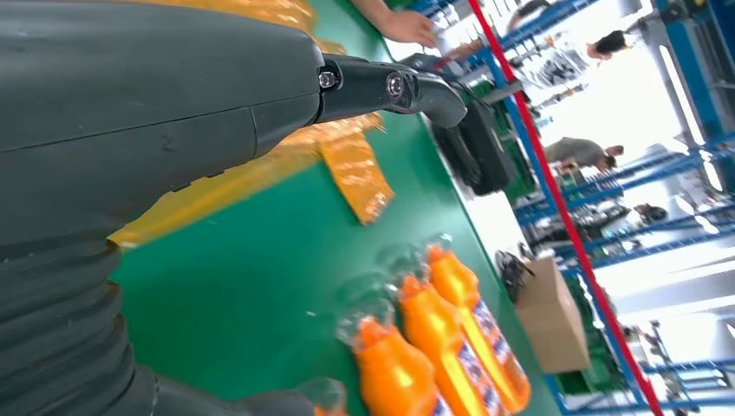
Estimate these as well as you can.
Question: From this vantage point, how far off is the spot at pixel x=198, y=377? Give it in cm.
Answer: 26.2

Question: i need the depth for the spot at pixel x=133, y=232
Give it in cm.
Answer: 25.9

Question: Between the spot at pixel x=198, y=377 and the spot at pixel x=133, y=232, how far is it? Give it in cm.
Answer: 11.1

